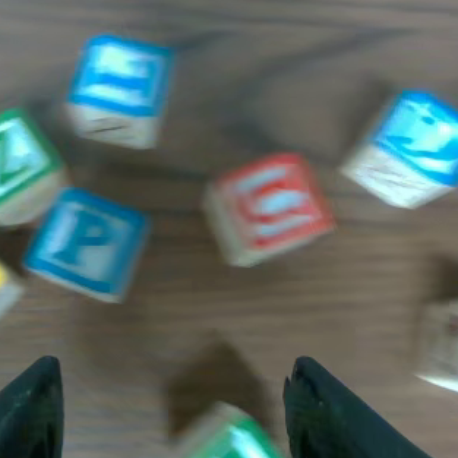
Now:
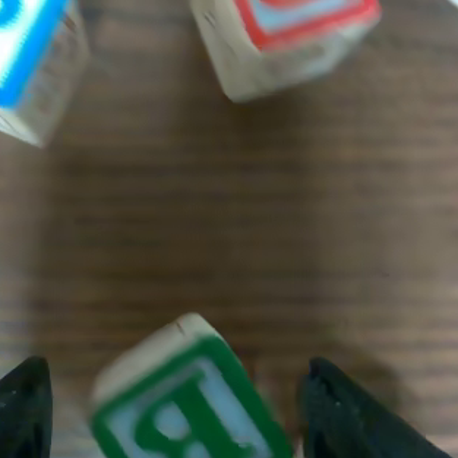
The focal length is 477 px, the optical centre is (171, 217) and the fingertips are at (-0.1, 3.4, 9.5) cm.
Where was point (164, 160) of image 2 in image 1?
[196, 309]
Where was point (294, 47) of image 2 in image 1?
[277, 246]
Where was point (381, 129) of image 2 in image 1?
[337, 280]
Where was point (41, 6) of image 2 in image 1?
[126, 232]
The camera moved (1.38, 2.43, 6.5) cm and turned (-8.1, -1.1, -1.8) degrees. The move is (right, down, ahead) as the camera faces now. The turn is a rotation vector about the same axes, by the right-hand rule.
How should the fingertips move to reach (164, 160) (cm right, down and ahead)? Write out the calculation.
Match in image 1: (196, 309)
Lens distortion: small
With the camera's turn undone = (196, 309) rotated by (8.1, 1.1, 1.8) degrees = (203, 241)
Disparity in y = 241 - 160 = 81 px
Pixels from centre = 241 - 217 = 24 px
Depth = (focal length * move down - pixels from centre * move ahead) / disparity = (477 * 2.43 - 24 * 6.5) / 81 = (1159.11 - 156) / 81 = 1003.11 / 81 = 12.4 cm
Right of the camera = (x - centre x) * depth / focal length = (164 - 171) * 12.4 / 477 = -0.2 cm
Down from the camera = (y - centre y) * depth / focal length = (160 - 217) * 12.4 / 477 = -1.5 cm
Offset = (right, down, depth) - fingertips = (-0.2, -1.5, 12.4) - (-0.1, 3.4, 9.5) = (-0.1, -4.9, 2.9) cm
Between the fingers? no
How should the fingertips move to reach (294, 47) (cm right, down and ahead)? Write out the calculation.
Match in image 1: (277, 246)
Lens distortion: small
With the camera's turn undone = (277, 246) rotated by (8.1, 1.1, 1.8) degrees = (287, 182)
Disparity in y = 182 - 47 = 135 px
Pixels from centre = 182 - 217 = -35 px
Depth = (focal length * move down - pixels from centre * move ahead) / disparity = (477 * 2.43 - (-35) * 6.5) / 135 = (1159.11 - (-227.5)) / 135 = 1386.61 / 135 = 10.3 cm
Right of the camera = (x - centre x) * depth / focal length = (294 - 171) * 10.3 / 477 = 2.7 cm
Down from the camera = (y - centre y) * depth / focal length = (47 - 217) * 10.3 / 477 = -3.7 cm
Offset = (right, down, depth) - fingertips = (2.7, -3.7, 10.3) - (-0.1, 3.4, 9.5) = (2.8, -7.1, 0.8) cm
Between the fingers? no
